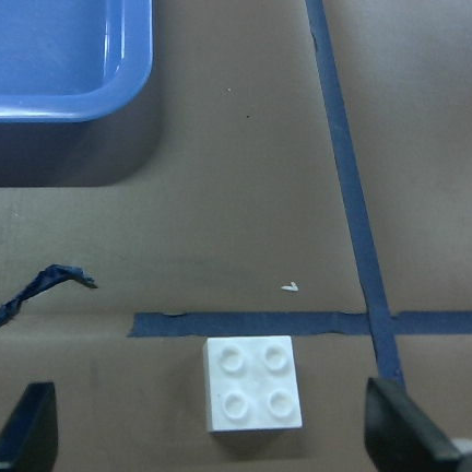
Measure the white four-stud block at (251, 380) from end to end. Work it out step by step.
Physical size ≈ 3.1 cm
Edge pixels: (250, 336), (254, 429)
Apparent size = √((254 - 250)² + (429 - 336)²) = 93 px
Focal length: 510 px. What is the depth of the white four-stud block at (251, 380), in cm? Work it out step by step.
Distance from the camera = focal length · physical size / apparent size = 510 · 3.1 / 93 = 17.0 cm
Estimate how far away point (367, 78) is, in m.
0.27
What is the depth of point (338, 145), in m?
0.25
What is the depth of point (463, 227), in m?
0.23
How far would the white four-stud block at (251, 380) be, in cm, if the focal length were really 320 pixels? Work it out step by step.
Distance from the camera = focal length · physical size / apparent size = 320 · 3.1 / 93 = 10.7 cm
